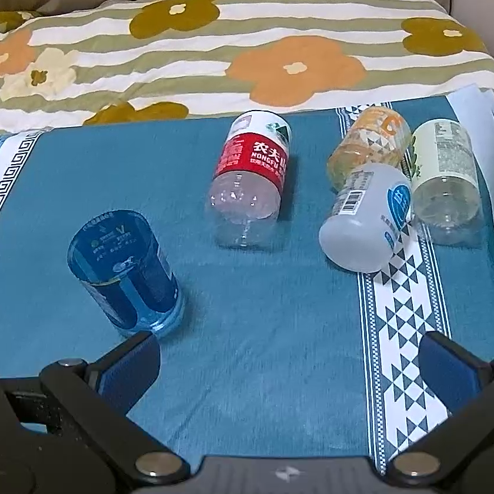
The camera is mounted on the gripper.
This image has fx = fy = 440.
If this image had been mistakenly mirrored left-to-right, on which side of the white bottle at (359, 236) would the blue cup appear, left or right?
right
If someone looks at a mirrored copy of this photo, which side, left or right, should they search for the white bottle at (359, 236)?
left
If this photo were cut into a left photo and a right photo, which one, left or right, would the blue cup mostly be missing from?
right
